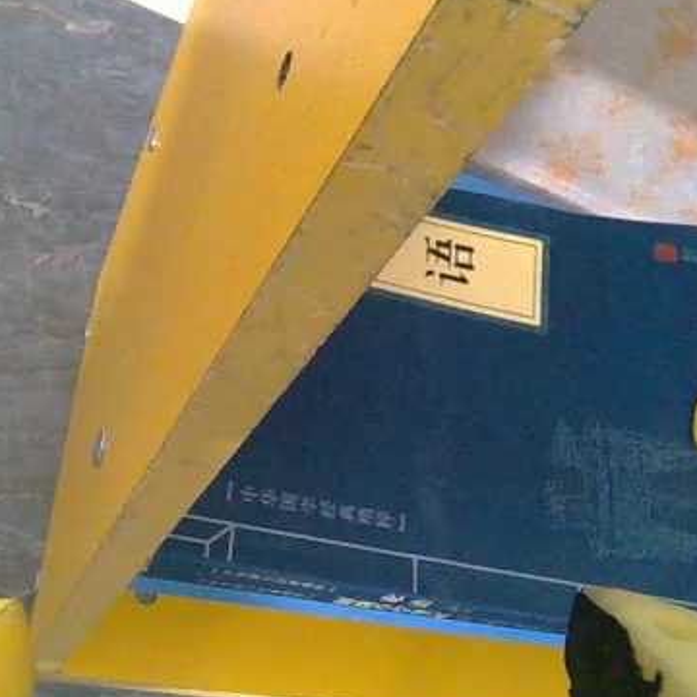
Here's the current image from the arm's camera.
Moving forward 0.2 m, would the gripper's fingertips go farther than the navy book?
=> yes
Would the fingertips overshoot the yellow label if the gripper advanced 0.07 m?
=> no
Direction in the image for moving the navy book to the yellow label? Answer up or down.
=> up
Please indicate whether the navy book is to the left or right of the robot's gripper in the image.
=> right
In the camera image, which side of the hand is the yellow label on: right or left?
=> right
